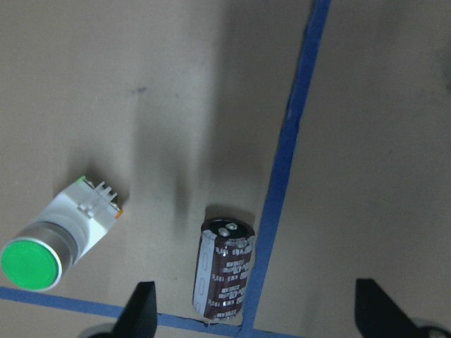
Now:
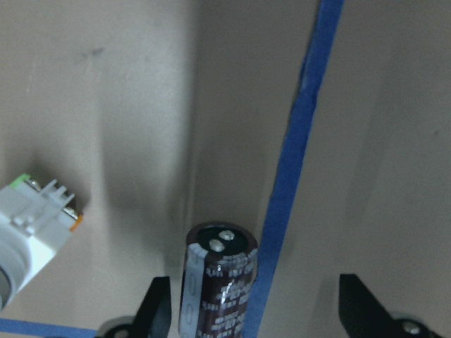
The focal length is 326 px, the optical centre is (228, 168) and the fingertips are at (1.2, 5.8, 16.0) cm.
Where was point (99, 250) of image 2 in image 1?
[132, 238]
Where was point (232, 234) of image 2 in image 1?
[236, 226]
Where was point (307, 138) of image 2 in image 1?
[293, 153]
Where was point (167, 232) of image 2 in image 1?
[185, 224]
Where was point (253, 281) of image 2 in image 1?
[252, 265]
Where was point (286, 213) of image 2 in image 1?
[278, 212]
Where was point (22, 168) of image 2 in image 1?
[80, 173]
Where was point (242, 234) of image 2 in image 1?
[243, 226]
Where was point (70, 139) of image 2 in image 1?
[117, 152]
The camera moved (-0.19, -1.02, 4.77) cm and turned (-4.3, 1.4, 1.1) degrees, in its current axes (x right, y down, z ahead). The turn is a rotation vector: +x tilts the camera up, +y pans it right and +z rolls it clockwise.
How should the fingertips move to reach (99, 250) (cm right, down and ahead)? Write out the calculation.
In image 1: (132, 238)
Lens distortion: small
Corrected for the turn = (132, 238) rotated by (4.3, -1.4, -1.1) degrees = (126, 215)
Shift in y = 215 − 250 = -35 px
Pixels from centre = 215 − 168 = 47 px
Depth = (focal length × move down − pixels from centre × move ahead) / shift = (326 × (-1.02) − 47 × 4.77) / (-35) = (-332.52 − 224.19) / (-35) = -556.71 / (-35) = 15.9 cm
Right of the camera = (x − centre x) × depth / focal length = (99 − 228) × 15.9 / 326 = -6.3 cm
Down from the camera = (y − centre y) × depth / focal length = (250 − 168) × 15.9 / 326 = 4.0 cm
Offset = (right, down, depth) − fingertips = (-6.3, 4.0, 15.9) − (1.2, 5.8, 16.0) = (-7.5, -1.8, -0.1) cm
Between the fingers? no
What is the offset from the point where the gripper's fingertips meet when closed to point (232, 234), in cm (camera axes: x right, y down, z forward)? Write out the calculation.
In image 1: (236, 226)
Lens distortion: small
Corrected for the turn = (236, 226) rotated by (4.3, -1.4, -1.1) degrees = (229, 201)
Shift in y = 201 − 234 = -33 px
Pixels from centre = 201 − 168 = 33 px
Depth = (focal length × move down − pixels from centre × move ahead) / shift = (326 × (-1.02) − 33 × 4.77) / (-33) = (-332.52 − 157.41) / (-33) = -489.93 / (-33) = 14.8 cm
Right of the camera = (x − centre x) × depth / focal length = (232 − 228) × 14.8 / 326 = 0.2 cm
Down from the camera = (y − centre y) × depth / focal length = (234 − 168) × 14.8 / 326 = 3.0 cm
Offset = (right, down, depth) − fingertips = (0.2, 3.0, 14.8) − (1.2, 5.8, 16.0) = (-1.0, -2.8, -1.2) cm
Between the fingers? no
